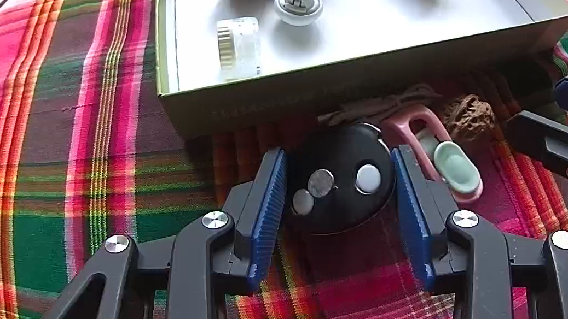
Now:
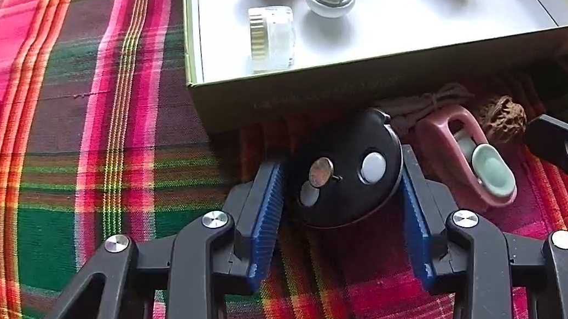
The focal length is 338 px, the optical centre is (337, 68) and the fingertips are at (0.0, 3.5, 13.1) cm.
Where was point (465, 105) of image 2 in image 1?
[429, 105]
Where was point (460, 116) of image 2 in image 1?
[422, 116]
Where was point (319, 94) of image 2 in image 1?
[289, 99]
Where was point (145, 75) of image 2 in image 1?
[127, 88]
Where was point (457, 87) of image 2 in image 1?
[423, 87]
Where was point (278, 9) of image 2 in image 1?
[244, 20]
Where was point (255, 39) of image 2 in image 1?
[223, 50]
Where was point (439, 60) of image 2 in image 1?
[408, 61]
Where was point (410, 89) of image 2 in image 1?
[376, 91]
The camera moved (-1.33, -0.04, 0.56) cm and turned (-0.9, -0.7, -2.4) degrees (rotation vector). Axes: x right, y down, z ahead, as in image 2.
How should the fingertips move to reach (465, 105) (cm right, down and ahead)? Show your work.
Match in image 1: (429, 105)
Lens distortion: too large to triangulate
Depth by eye ~ 14.3 cm
Right of the camera ~ 5.7 cm
Down from the camera ~ 1.6 cm
From the fingertips = (right, down, depth) - fingertips = (5.7, 1.6, 14.3) - (0.0, 3.5, 13.1) = (5.7, -1.9, 1.2) cm
Between the fingers? no
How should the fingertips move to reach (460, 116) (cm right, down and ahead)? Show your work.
Match in image 1: (422, 116)
Lens distortion: too large to triangulate
Depth by eye ~ 12.6 cm
Right of the camera ~ 4.8 cm
Down from the camera ~ 1.9 cm
From the fingertips = (right, down, depth) - fingertips = (4.8, 1.9, 12.6) - (0.0, 3.5, 13.1) = (4.8, -1.6, -0.5) cm
Between the fingers? maybe
